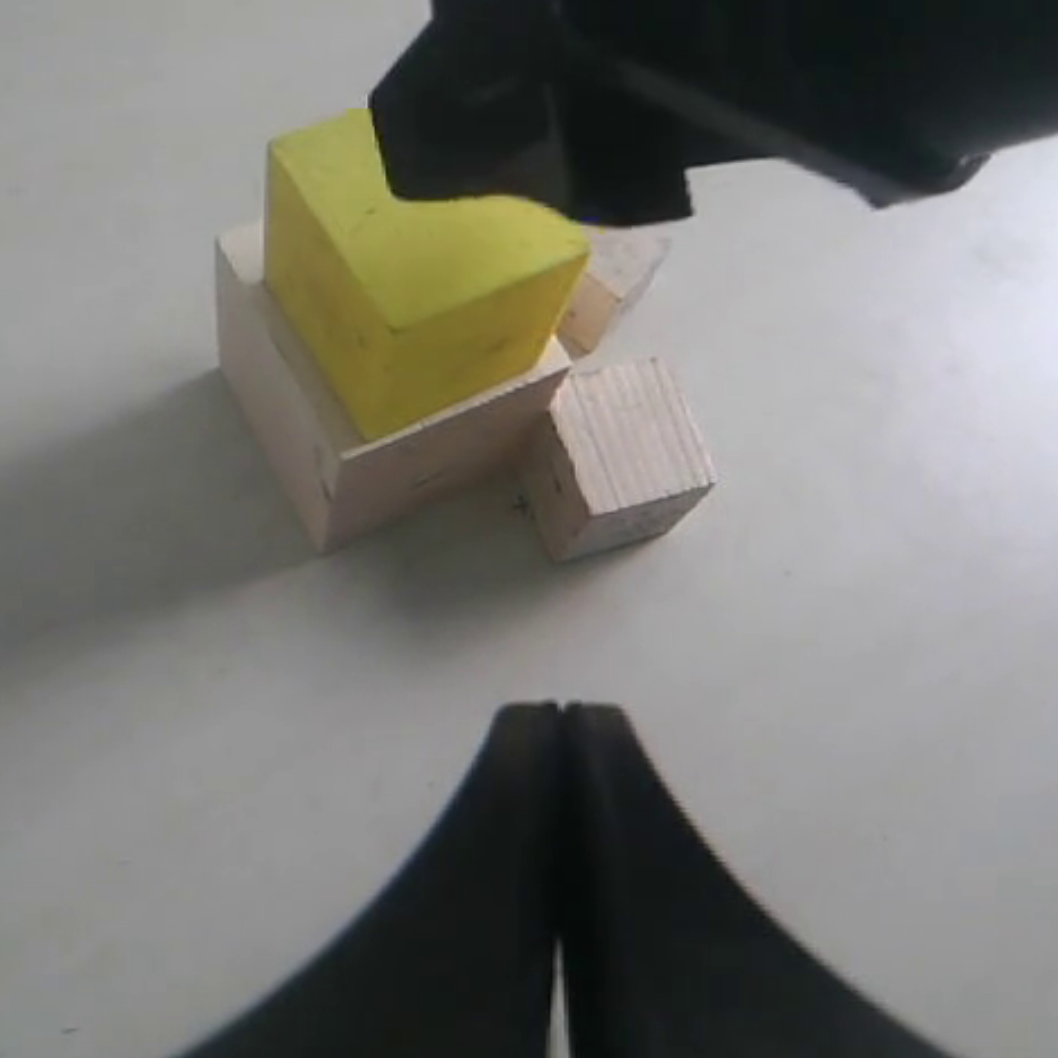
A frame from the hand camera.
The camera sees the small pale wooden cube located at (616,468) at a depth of 36.3 cm.
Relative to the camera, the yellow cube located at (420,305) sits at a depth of 26.4 cm.
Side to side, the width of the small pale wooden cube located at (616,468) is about 6.4 cm.
